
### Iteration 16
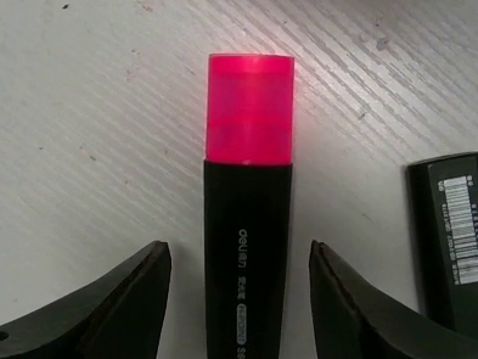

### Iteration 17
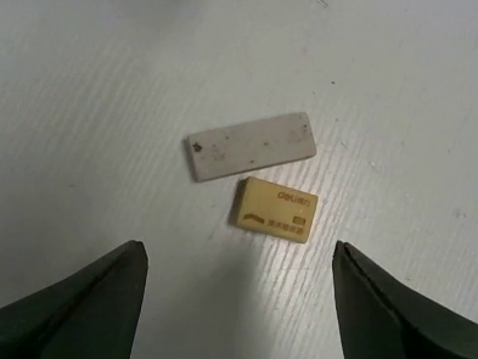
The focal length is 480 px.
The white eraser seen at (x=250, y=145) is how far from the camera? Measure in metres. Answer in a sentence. From the viewpoint of this photo, the white eraser seen at (x=250, y=145) is 0.206 meters away.
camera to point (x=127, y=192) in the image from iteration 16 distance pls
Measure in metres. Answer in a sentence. The camera is separated from point (x=127, y=192) in the image from iteration 16 by 0.163 meters.
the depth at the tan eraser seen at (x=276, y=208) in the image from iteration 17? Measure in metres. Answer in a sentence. From the lens, the tan eraser seen at (x=276, y=208) in the image from iteration 17 is about 0.203 meters away.
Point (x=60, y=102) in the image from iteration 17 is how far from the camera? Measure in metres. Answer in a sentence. From where the picture was taken, point (x=60, y=102) in the image from iteration 17 is about 0.207 meters away.
